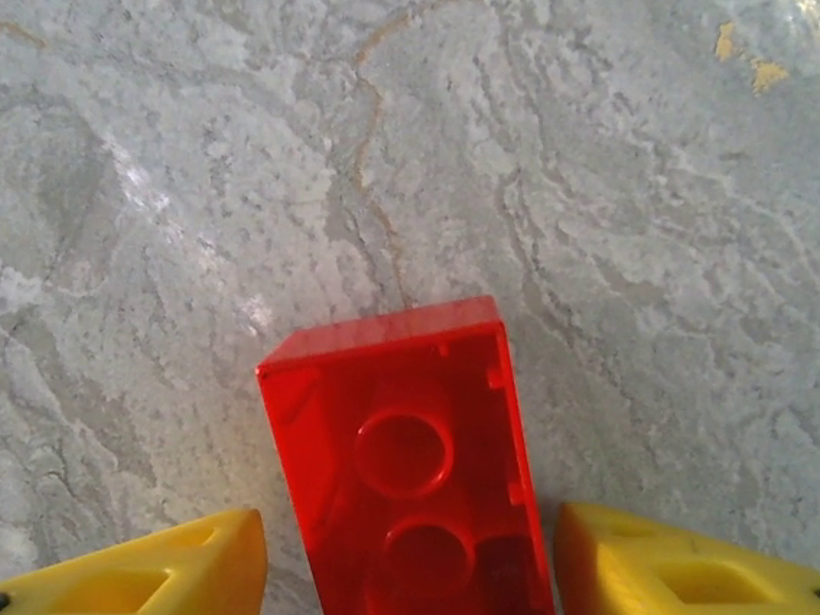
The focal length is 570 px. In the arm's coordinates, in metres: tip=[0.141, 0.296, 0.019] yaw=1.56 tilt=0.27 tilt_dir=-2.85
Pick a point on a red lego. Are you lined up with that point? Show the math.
Red lego: at (403, 464)
Going straight down, the gripper lands at: (411, 533)
Offset right in the image ≈ 0.000 m
Offset up in the image ≈ 0.018 m
Image right, in the arm's axes = (cos(yaw), sin(yaw)) = (cos(1.56), sin(1.56)) = (0.011, 1.000)
Image up, in the arm's axes = (-sin(yaw), cos(yaw)) = (-1.000, 0.011)
Move = offset right * image right + offset up * image up = 0.000 * (0.011, 1.000) + 0.018 * (-1.000, 0.011) = (-0.018, 0.000) m
New position = tip + move = (0.141, 0.296) + (-0.018, 0.000) = (0.123, 0.296) m
Length of the move = sqrt((-0.018)^2 + 0.000^2) = 0.018 m
Lined up (within 0.02 m)? 0.018 < 0.02, so yes
